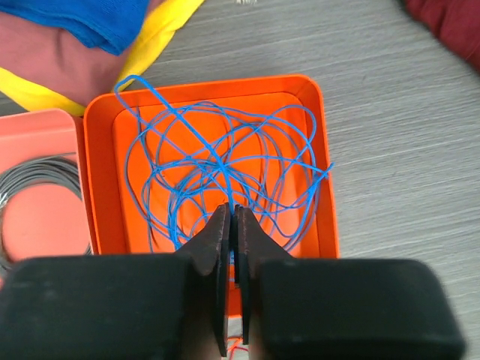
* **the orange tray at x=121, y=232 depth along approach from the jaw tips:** 5.1 cm.
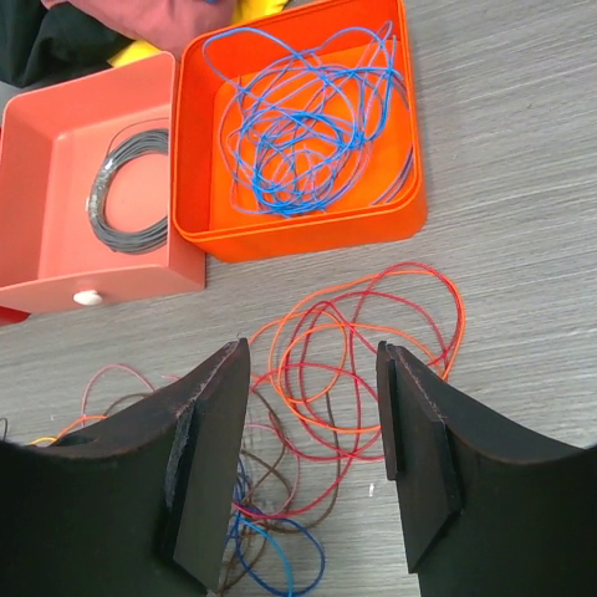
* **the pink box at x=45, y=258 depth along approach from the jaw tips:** 24.4 cm.
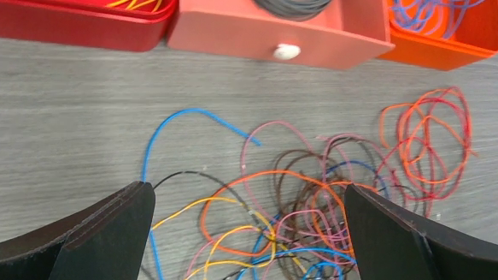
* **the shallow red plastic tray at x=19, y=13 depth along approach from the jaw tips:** 10.4 cm.
